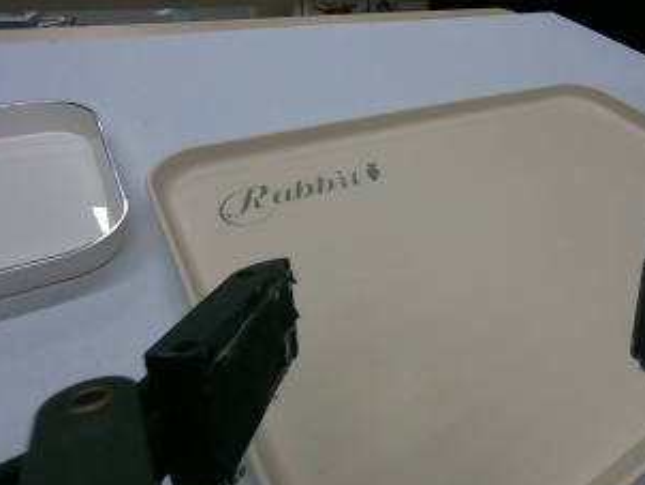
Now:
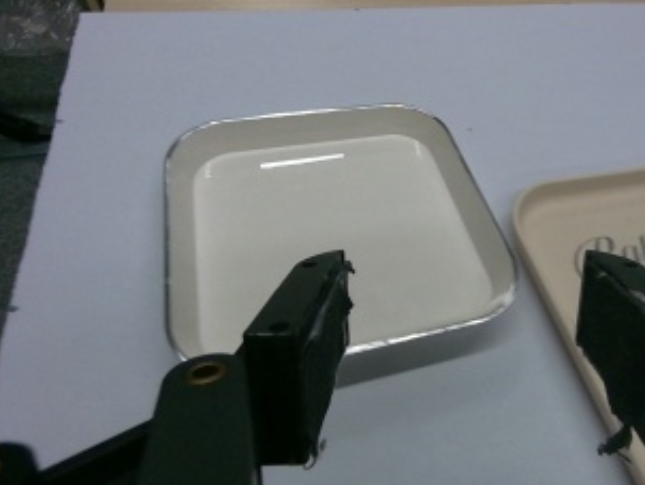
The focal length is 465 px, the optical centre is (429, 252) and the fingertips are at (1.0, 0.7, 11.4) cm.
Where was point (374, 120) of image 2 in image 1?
[26, 118]
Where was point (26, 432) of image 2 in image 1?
out of view
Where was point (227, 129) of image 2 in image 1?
out of view
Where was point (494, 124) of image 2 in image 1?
[171, 115]
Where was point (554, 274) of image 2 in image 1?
[194, 221]
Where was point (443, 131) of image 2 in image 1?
[92, 118]
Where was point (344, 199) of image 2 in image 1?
out of view
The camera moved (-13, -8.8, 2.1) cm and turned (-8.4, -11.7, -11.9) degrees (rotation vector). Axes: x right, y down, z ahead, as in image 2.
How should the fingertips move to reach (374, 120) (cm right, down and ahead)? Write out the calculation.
Match in image 1: (26, 118)
Lens distortion: small
With the camera's turn undone = (26, 118) rotated by (8.4, 11.7, 11.9) degrees = (188, -2)
Disparity in x = 188 − 374 = -186 px
Pixels from centre = 188 − 429 = -241 px
Depth = (focal length × move right − pixels from centre × move ahead) / disparity = (465 × (-13) − (-241) × 2.1) / (-186) = (-6045 − (-506.1)) / (-186) = -5538.9 / (-186) = 29.8 cm
Right of the camera = (x − centre x) × depth / focal length = (374 − 429) × 29.8 / 465 = -3.5 cm
Down from the camera = (y − centre y) × depth / focal length = (120 − 252) × 29.8 / 465 = -8.5 cm
From the fingertips = (right, down, depth) − fingertips = (-3.5, -8.5, 29.8) − (1.0, 0.7, 11.4) = (-4.5, -9.2, 18.4) cm
Between the fingers? no
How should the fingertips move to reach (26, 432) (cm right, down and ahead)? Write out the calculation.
Match in image 1: out of view, so can't triangulate
Depth by eye ≈ 17.2 cm
Right of the camera ≈ -15.1 cm
Down from the camera ≈ 6.7 cm
From the fingertips = (right, down, depth) − fingertips = (-15.1, 6.7, 17.2) − (1.0, 0.7, 11.4) = (-16.1, 6.0, 5.8) cm
Between the fingers? no
